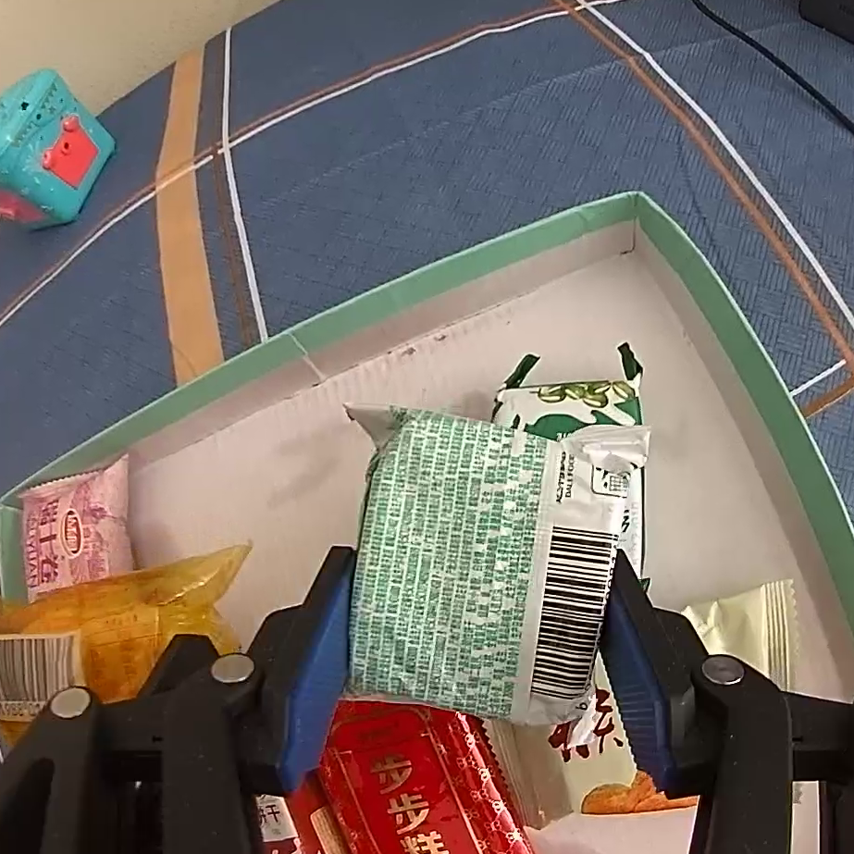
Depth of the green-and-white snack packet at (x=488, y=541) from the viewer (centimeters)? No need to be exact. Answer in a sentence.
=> From the viewpoint of this photo, the green-and-white snack packet at (x=488, y=541) is 10 cm away.
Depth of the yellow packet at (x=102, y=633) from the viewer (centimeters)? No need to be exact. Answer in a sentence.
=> From the viewpoint of this photo, the yellow packet at (x=102, y=633) is 11 cm away.
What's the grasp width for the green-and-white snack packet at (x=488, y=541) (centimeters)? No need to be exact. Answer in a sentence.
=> To grasp the green-and-white snack packet at (x=488, y=541), the gripper must open about 5 cm.
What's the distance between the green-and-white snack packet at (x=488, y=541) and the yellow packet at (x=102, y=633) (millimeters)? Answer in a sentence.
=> Measured point to point, the green-and-white snack packet at (x=488, y=541) and the yellow packet at (x=102, y=633) are 99 mm apart.
